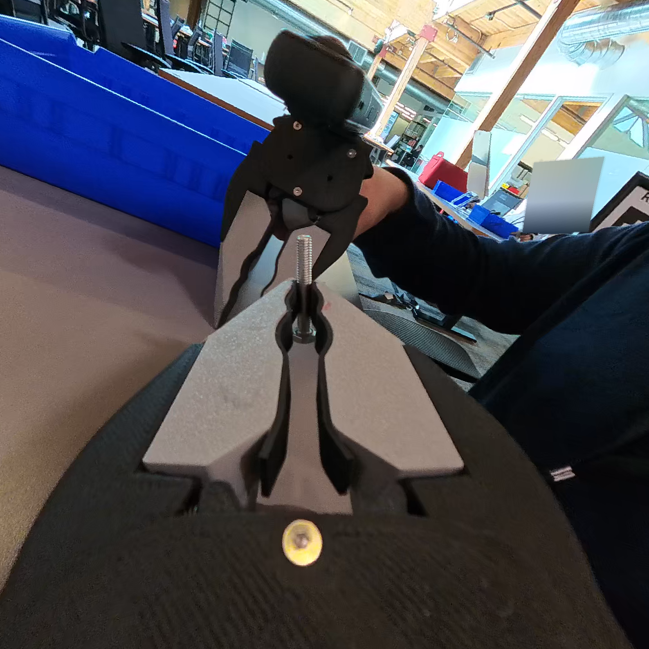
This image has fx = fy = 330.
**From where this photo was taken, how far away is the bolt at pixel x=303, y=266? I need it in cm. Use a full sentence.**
The bolt at pixel x=303, y=266 sits 13.0 cm from the camera.

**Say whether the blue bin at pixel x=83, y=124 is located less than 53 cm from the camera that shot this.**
Yes.

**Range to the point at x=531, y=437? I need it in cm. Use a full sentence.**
The z-distance from the camera to the point at x=531, y=437 is 30.5 cm.

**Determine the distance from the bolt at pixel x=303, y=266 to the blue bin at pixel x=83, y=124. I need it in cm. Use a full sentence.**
The straight-line distance between the bolt at pixel x=303, y=266 and the blue bin at pixel x=83, y=124 is 27.3 cm.

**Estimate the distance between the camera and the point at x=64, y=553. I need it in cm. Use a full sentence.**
The point at x=64, y=553 lies at roughly 5.1 cm from the camera.

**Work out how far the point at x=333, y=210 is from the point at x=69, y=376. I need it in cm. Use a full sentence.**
The direct distance between the point at x=333, y=210 and the point at x=69, y=376 works out to 18.3 cm.

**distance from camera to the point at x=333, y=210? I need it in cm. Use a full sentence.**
Seen from the camera, the point at x=333, y=210 lies at a depth of 22.1 cm.

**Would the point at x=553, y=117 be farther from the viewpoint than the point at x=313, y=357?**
Yes.

